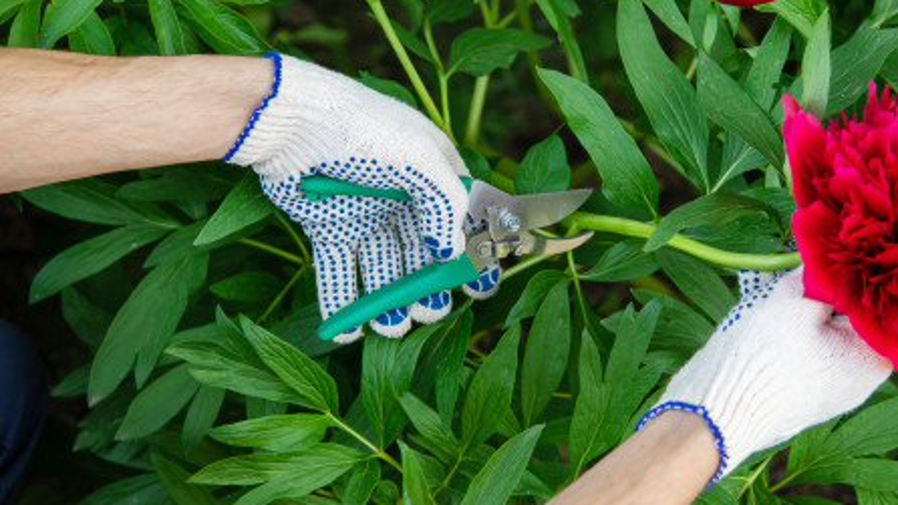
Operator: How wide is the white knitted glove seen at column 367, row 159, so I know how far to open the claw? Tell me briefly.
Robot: Close to 103 mm.
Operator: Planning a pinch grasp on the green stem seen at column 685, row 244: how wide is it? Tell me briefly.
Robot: Approximately 9 mm.
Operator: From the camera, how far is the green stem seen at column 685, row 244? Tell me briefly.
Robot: 909 mm, roughly.
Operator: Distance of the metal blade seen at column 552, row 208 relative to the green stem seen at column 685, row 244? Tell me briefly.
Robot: Around 93 mm.
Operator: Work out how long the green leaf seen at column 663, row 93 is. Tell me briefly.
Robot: I'd guess 127 mm.
